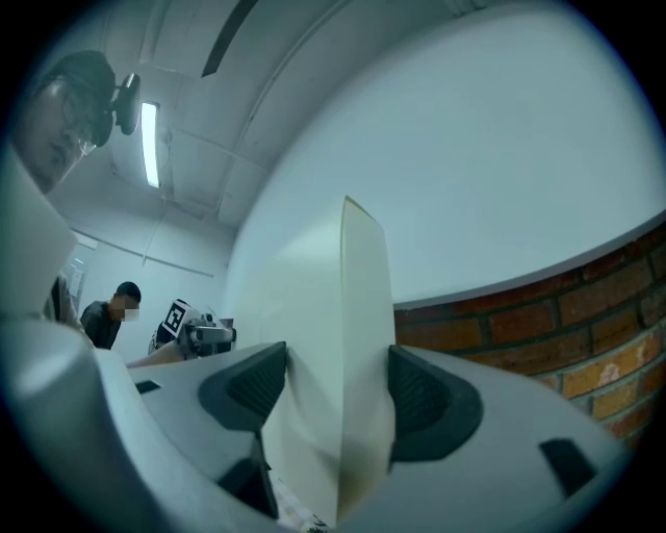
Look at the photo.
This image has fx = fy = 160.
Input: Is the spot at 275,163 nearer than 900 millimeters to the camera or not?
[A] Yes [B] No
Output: B
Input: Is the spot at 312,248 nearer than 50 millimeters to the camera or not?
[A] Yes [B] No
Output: B
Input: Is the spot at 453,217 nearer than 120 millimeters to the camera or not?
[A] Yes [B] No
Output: B
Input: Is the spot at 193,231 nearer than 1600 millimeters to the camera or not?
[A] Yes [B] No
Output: B
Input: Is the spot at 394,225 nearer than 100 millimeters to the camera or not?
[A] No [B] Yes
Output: A
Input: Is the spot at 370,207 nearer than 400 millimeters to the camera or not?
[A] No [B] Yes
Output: B
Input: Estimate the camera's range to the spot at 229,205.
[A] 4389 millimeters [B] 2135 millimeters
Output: B
